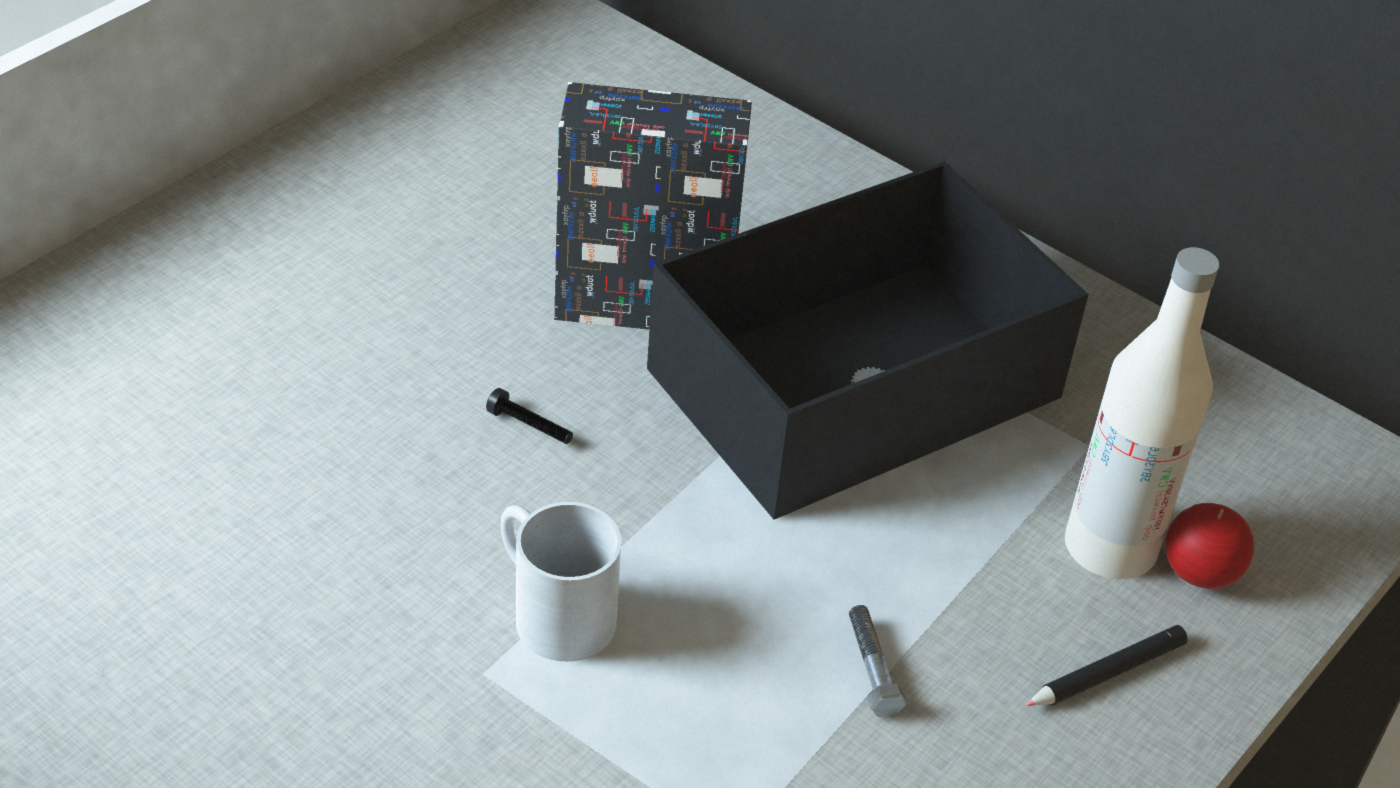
Operator: Give an estimate of the distance between the marker at x=1110, y=666 and the mug at x=559, y=602.
A) 1.40 meters
B) 0.42 meters
C) 0.77 meters
Robot: B
Operator: what depth is the spot at pixel x=77, y=515 at
A) 1.63 meters
B) 3.28 meters
Robot: A
Operator: What distance is the bolt at x=525, y=416 from the camera at?
A) 1.72 meters
B) 2.70 meters
Robot: A
Operator: how about the mug at x=559, y=602, is it farther than 3.6 meters from the camera
A) Yes
B) No
Robot: B
Operator: Seen from the camera, which is farther off, the spot at pixel x=762, y=308 or the marker at x=1110, y=666?
A) the marker at x=1110, y=666
B) the spot at pixel x=762, y=308
Robot: B
Operator: Need depth of the box at x=640, y=192 from the camera.
A) 1.73 meters
B) 8.01 meters
C) 3.72 meters
D) 17.26 meters
Robot: A
